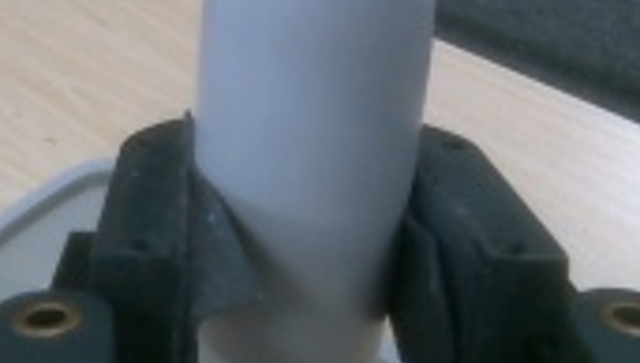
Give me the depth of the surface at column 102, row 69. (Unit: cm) Approximately 48.6 centimeters.
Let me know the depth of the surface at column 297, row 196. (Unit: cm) I'd say 8.6 centimeters.
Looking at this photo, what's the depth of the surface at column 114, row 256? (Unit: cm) It's about 7.1 centimeters away.
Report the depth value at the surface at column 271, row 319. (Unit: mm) Somewhere near 95 millimeters.
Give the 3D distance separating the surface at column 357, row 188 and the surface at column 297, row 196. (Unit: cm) Around 0.6 centimeters.
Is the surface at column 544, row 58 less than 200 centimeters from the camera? yes
